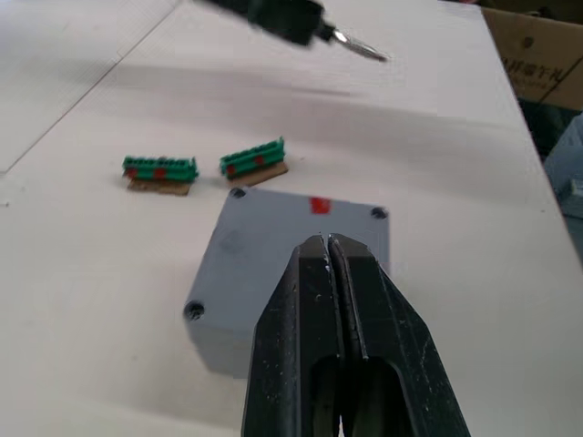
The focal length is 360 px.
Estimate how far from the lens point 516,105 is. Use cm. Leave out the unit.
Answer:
34.7
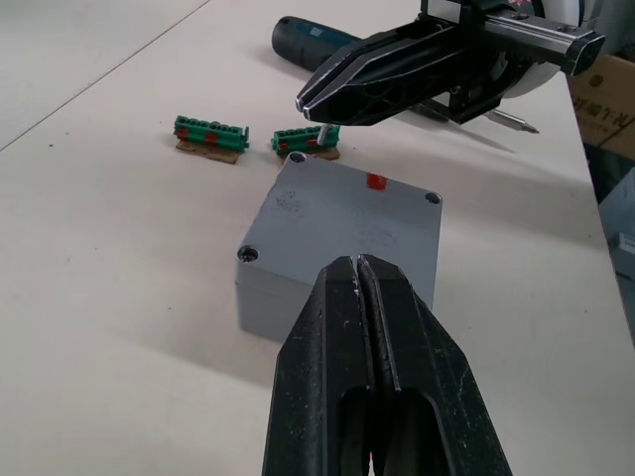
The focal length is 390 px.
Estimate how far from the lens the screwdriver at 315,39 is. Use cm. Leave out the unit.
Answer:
33.1
